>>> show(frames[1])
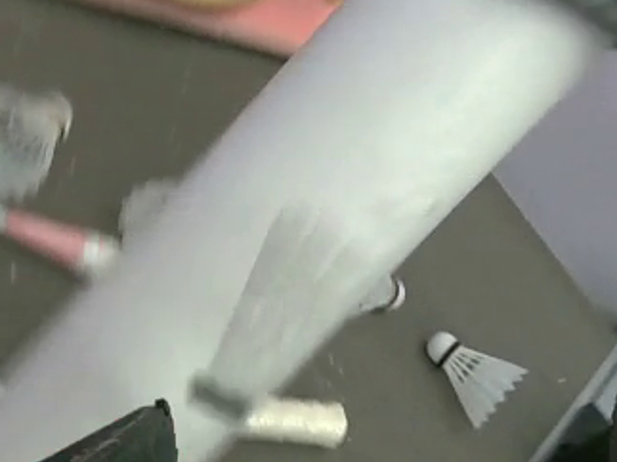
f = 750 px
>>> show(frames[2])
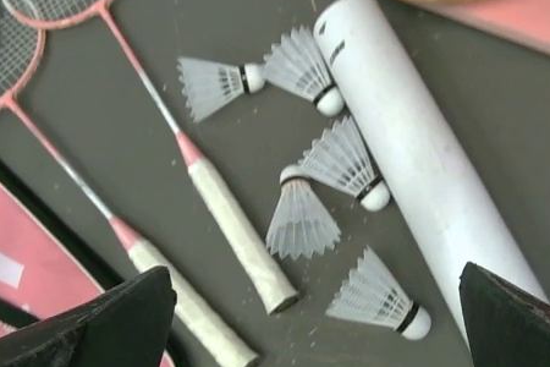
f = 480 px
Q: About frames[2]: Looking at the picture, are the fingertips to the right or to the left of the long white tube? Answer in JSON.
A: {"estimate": "left"}
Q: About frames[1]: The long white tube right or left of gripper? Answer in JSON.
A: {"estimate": "right"}
